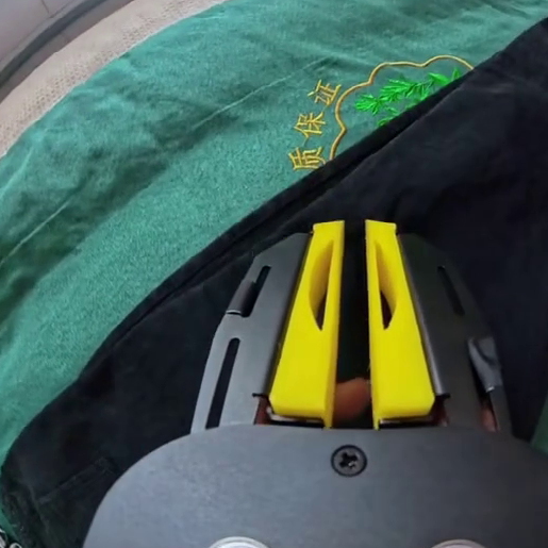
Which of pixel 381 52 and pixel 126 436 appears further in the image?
pixel 381 52

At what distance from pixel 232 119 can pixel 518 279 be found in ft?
1.157

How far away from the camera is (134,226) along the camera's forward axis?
32.0cm

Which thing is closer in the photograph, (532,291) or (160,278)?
(532,291)

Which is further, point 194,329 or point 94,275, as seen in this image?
point 94,275

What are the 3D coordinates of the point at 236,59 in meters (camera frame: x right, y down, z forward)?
(-0.065, -0.271, 0.329)

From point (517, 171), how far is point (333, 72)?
0.253 m

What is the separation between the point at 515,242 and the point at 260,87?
1.108 feet

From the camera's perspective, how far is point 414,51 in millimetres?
305

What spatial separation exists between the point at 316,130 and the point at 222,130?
0.110 metres

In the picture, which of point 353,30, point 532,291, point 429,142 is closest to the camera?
point 532,291

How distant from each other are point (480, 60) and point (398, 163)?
0.255 m

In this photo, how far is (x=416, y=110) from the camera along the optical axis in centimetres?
27.7

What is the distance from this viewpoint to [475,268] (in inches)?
8.73

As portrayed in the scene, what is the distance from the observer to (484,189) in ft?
0.759

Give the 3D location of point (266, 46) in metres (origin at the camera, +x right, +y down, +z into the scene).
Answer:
(-0.028, -0.295, 0.327)

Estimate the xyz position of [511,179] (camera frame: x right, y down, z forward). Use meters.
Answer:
(0.237, -0.093, 0.226)

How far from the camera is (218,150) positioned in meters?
0.324

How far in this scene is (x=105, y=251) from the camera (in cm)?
32.1

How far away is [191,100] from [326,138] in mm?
178

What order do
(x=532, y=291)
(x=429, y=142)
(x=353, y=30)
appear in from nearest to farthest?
(x=532, y=291)
(x=429, y=142)
(x=353, y=30)

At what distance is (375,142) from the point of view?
0.278 metres

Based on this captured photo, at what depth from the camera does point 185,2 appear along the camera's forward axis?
1.400 ft
